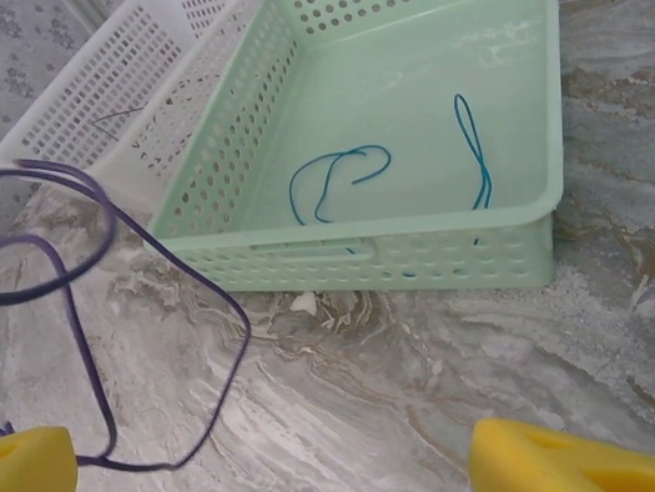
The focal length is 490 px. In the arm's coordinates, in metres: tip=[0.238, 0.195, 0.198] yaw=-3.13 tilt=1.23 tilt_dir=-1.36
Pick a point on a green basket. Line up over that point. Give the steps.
Green basket: at (364, 261)
Going straight down, the gripper lands: below the image
Offset right in the image ≈ -0.008 m
Offset up in the image ≈ 0.154 m
Image right, in the arm's axes = (cos(yaw), sin(yaw)) = (cos(-3.13), sin(-3.13)) = (-1.000, -0.012)
Image up, in the arm's axes = (-sin(yaw), cos(yaw)) = (0.012, -1.000)
Move = offset right * image right + offset up * image up = -0.008 * (-1.000, -0.012) + 0.154 * (0.012, -1.000) = (0.010, -0.154) m
Target = tip + move = (0.238, 0.195) + (0.010, -0.154) = (0.248, 0.041) m
Distance to move = sqrt(0.010^2 + (-0.154)^2) = 0.154 m
Lined up before moving (within 0.02 m)? 0.154 >= 0.02, so no
